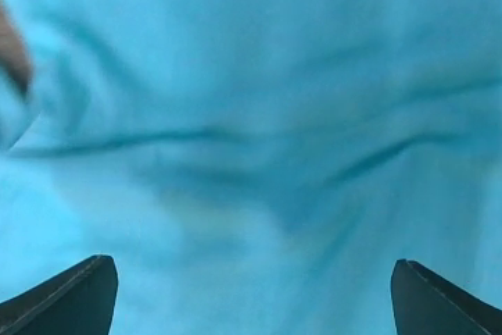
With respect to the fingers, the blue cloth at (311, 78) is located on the right.
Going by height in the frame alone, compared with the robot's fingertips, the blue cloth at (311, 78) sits higher.
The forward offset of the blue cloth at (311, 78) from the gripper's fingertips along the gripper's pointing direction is 2 inches.
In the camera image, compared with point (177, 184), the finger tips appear lower.
